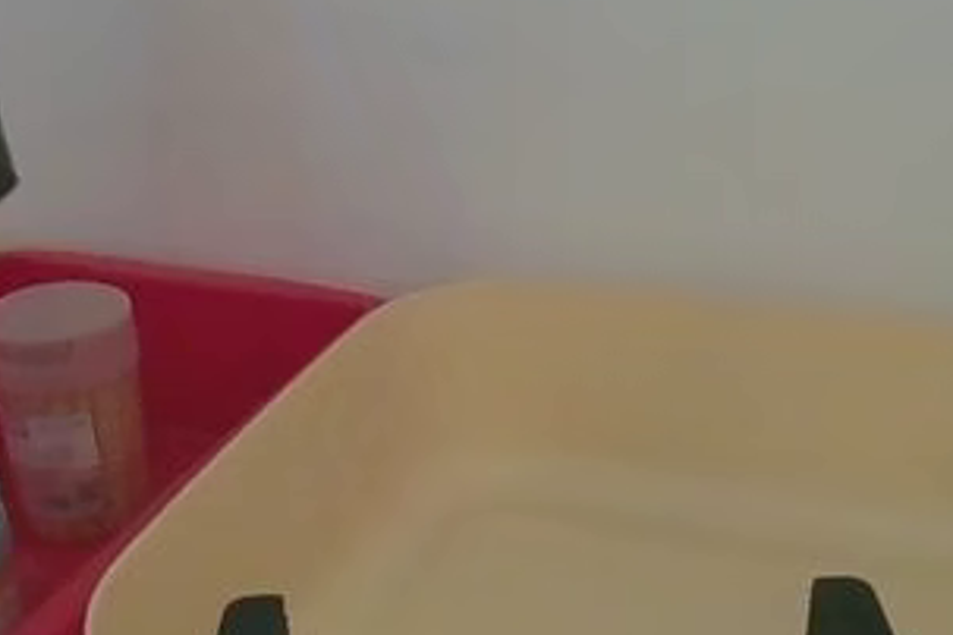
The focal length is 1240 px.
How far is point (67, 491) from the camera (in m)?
0.425
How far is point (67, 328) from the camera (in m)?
0.409
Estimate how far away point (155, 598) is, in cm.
30.7
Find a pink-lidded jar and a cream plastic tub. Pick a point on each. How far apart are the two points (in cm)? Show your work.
Pink-lidded jar: at (58, 337), depth: about 40.4 cm
Cream plastic tub: at (545, 510), depth: about 46.4 cm
Offset across the image: about 17.4 cm
Depth offset = 46.4 - 40.4 = 6.0 cm
Straight-line distance = sqrt(offset across the image^2 + depth offset^2) = sqrt(17.4^2 + 6.0^2) = 18.4 cm
